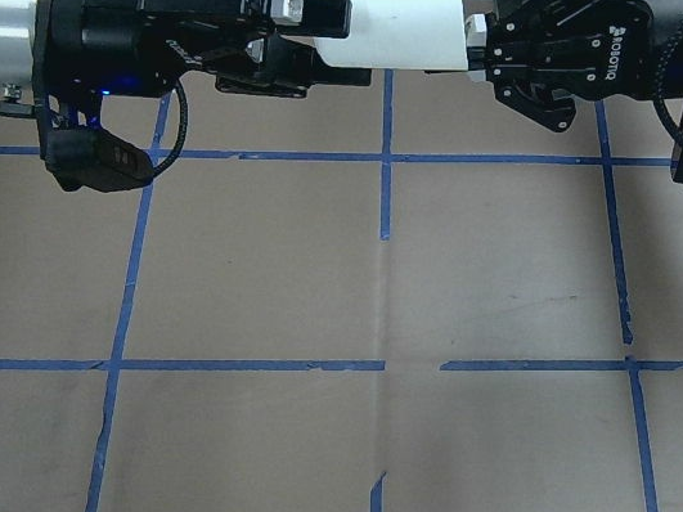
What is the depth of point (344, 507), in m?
0.784
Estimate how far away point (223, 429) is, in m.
0.816
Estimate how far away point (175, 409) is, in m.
0.827
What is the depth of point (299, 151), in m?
0.966
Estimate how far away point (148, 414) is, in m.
0.820
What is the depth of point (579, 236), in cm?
93.7
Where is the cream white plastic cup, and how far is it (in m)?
(408, 13), 0.481 m
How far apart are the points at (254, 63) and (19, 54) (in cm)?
12.8
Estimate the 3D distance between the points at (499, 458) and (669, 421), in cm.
16.4
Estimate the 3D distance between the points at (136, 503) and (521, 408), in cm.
35.0
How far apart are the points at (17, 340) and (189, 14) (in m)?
0.522
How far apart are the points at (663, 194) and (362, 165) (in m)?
0.324
